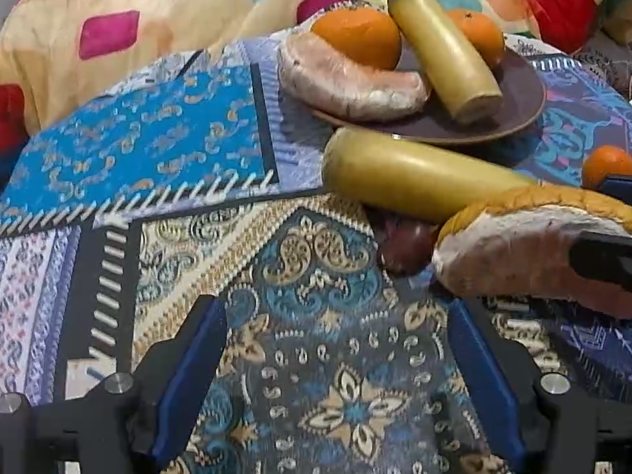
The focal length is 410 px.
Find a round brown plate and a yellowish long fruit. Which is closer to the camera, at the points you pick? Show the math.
Round brown plate: pixel (520, 81), depth ≈ 28.0 cm
Yellowish long fruit: pixel (428, 184), depth ≈ 18.4 cm
Compare the depths: 18.4 < 28.0
Closer to the camera: yellowish long fruit
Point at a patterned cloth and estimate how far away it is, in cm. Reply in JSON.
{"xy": [110, 9], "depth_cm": 48.8}
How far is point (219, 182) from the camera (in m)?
0.224
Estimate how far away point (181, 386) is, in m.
0.077
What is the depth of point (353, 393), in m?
0.140
